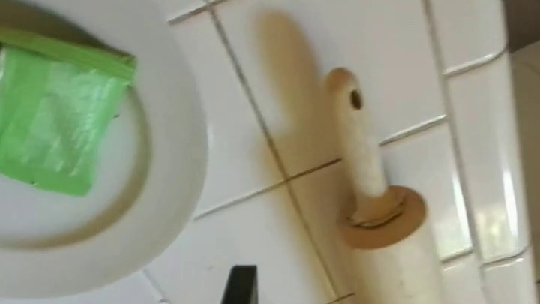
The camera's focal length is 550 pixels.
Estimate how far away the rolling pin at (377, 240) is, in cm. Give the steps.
Physical size ≈ 5.2 cm
Endpoints: (346, 247), (431, 229)
Size in pixels = √((431 - 346)² + (247 - 229)²) = 87 px
Depth = focal length × physical size / size in pixels = 550 × 5.2 / 87 = 32.9 cm
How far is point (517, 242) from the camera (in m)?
0.387
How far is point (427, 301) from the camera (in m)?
0.359
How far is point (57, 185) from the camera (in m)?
0.298
